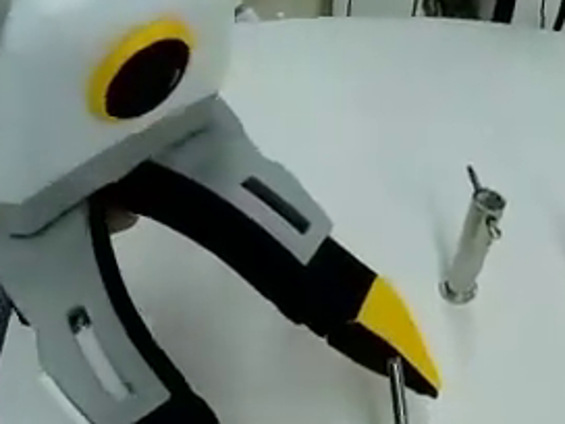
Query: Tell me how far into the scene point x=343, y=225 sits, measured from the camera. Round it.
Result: The distance from the camera to point x=343, y=225 is 24 centimeters.
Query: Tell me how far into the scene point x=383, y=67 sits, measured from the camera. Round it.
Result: The distance from the camera to point x=383, y=67 is 35 centimeters.
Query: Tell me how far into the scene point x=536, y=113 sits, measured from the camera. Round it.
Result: The distance from the camera to point x=536, y=113 is 30 centimeters.
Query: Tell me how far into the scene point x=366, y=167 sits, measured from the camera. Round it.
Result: The distance from the camera to point x=366, y=167 is 27 centimeters.
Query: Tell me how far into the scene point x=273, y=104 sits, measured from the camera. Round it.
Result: The distance from the camera to point x=273, y=104 is 33 centimeters.
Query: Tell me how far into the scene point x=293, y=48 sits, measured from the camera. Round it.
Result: The distance from the camera to point x=293, y=48 is 39 centimeters.
